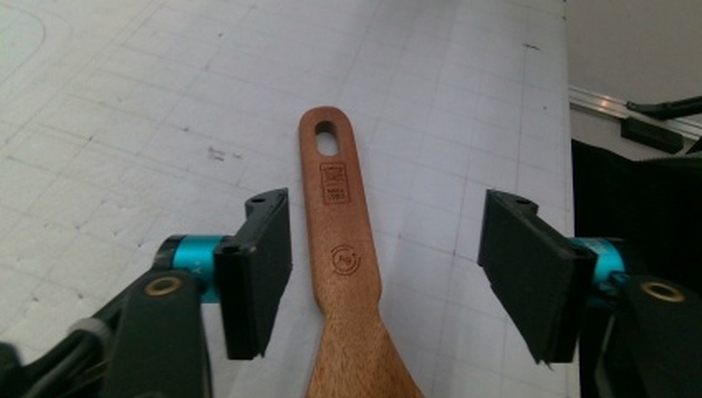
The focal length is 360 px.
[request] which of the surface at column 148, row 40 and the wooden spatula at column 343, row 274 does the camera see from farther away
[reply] the surface at column 148, row 40
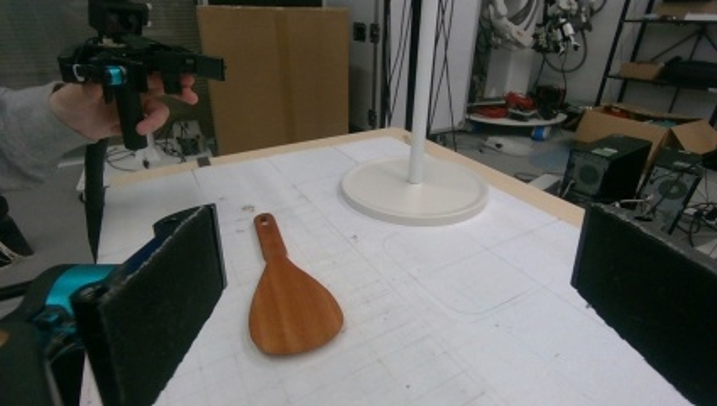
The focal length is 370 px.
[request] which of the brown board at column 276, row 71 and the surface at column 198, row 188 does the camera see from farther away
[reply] the brown board at column 276, row 71
